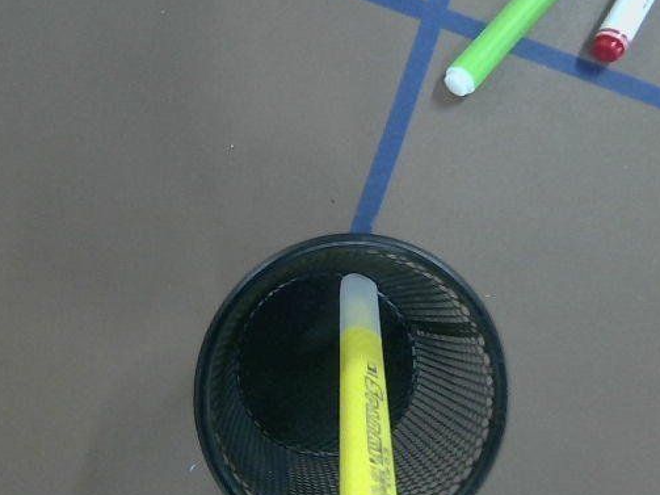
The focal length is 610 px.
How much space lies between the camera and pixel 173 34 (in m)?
0.27

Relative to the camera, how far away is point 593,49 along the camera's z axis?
0.945 feet

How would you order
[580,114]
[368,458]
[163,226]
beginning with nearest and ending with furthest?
[368,458]
[163,226]
[580,114]

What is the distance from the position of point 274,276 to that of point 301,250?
0.01m

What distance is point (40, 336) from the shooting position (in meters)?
0.26

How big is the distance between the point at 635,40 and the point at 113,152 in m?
0.25

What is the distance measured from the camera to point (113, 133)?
0.27 m

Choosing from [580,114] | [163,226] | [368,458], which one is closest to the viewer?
[368,458]

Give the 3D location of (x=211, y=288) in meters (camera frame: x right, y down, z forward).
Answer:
(-0.052, 0.018, 0.266)

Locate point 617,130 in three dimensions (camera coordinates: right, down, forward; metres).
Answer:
(0.137, -0.056, 0.290)

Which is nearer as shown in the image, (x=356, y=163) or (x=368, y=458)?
(x=368, y=458)

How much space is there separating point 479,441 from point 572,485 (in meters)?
0.12

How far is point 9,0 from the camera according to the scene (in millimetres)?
269

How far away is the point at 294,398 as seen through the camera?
0.864 feet

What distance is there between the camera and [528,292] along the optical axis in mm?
279

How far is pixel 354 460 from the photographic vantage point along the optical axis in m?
0.16

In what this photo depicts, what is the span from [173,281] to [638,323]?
21.2 centimetres

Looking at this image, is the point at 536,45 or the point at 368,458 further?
the point at 536,45

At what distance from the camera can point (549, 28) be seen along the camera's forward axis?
11.50 inches

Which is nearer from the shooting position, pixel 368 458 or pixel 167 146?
pixel 368 458

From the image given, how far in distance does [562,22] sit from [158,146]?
20.0cm

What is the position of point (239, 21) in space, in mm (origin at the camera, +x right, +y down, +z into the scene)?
(-41, -103, 278)

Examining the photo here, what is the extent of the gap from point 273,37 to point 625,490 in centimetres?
26.0
